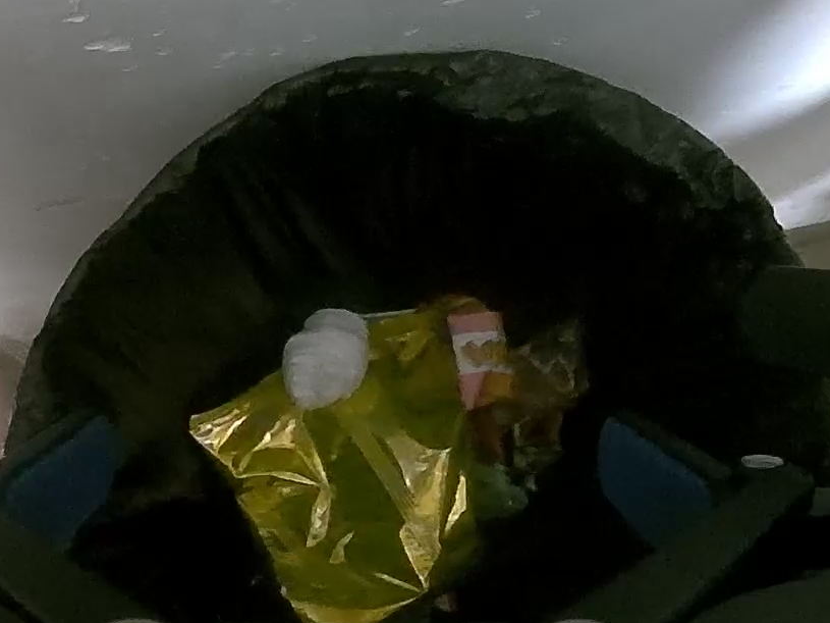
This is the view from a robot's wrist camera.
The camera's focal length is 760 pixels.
**Question:** Estimate the distance that separates the red-and-orange snack wrapper at (479, 357) and the white paper wad at (325, 360). (Unit: cm) Reply in plain English.
**Answer:** Looks like 6.7 centimeters.

**Question:** Estimate the distance that separates the black bag at (419, 161) and the crumpled gold foil wrapper at (355, 489). (Unit: cm) Reply in plain English.
**Answer:** Looks like 14.2 centimeters.

**Question:** please estimate depth for the black bag
(Unit: cm) Reply in plain English.
**Answer:** It's roughly 27.9 centimeters from the lens.

**Question:** Would you mind estimating how wide the white paper wad is (cm)? Reply in plain English.
**Answer:** 3.7 centimeters, roughly.

**Question:** What's the depth to the white paper wad (cm)? Reply in plain English.
**Answer:** Around 31.4 centimeters.

